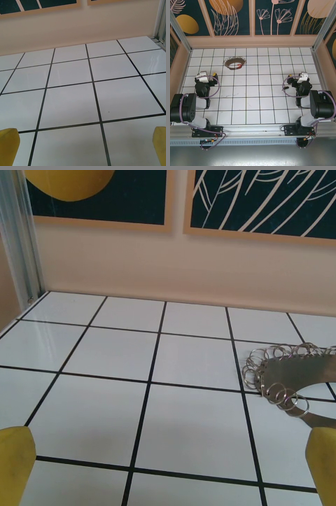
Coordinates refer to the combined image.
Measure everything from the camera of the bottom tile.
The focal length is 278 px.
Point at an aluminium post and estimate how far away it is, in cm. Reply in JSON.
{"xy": [14, 233], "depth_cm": 43.8}
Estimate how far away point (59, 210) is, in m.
0.442
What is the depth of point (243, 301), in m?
0.495
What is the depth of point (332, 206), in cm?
40.4
